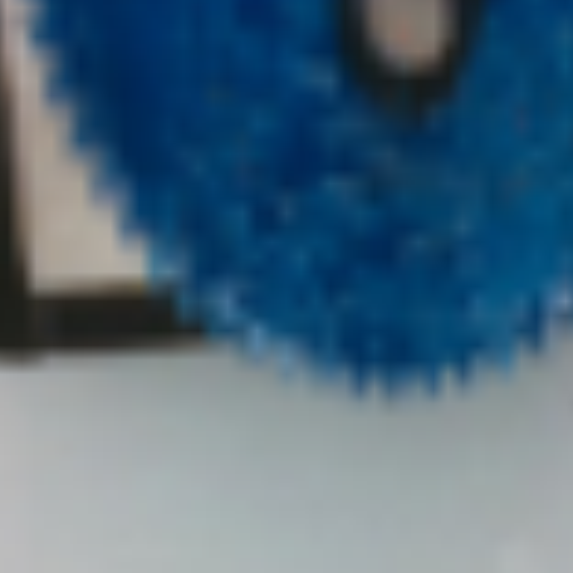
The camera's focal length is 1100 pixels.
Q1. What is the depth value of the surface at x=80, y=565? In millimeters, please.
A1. 364

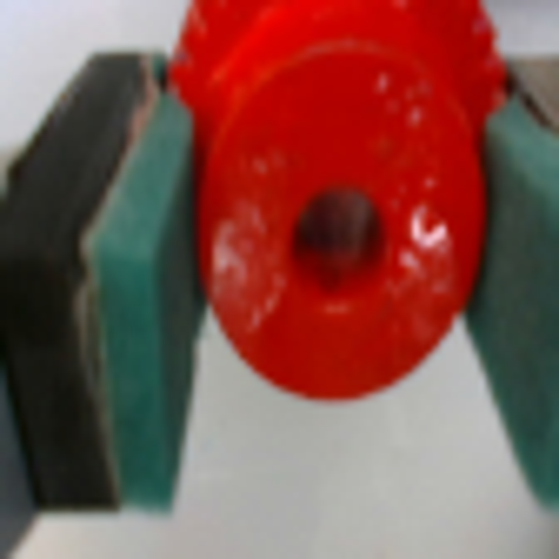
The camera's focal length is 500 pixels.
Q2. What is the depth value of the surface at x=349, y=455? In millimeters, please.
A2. 388

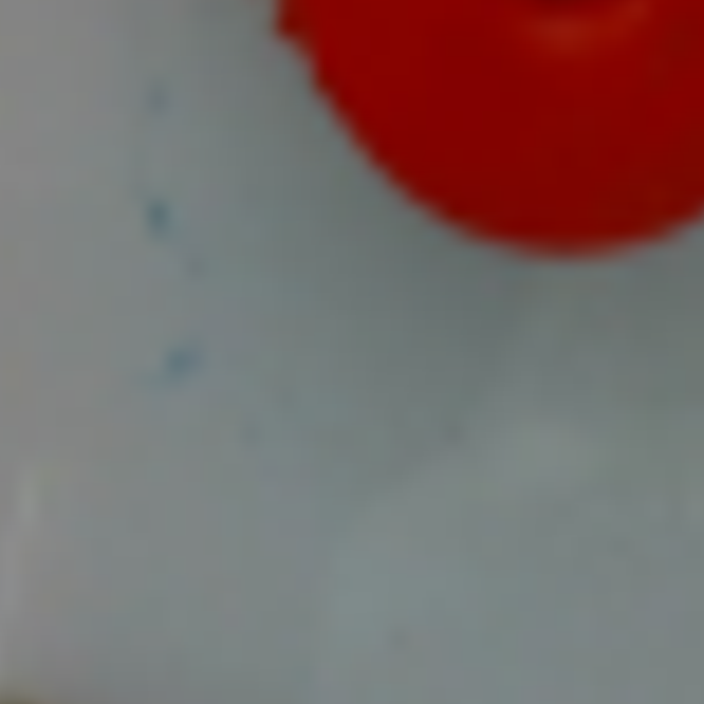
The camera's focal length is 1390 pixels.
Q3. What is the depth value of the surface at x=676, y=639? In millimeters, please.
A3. 305

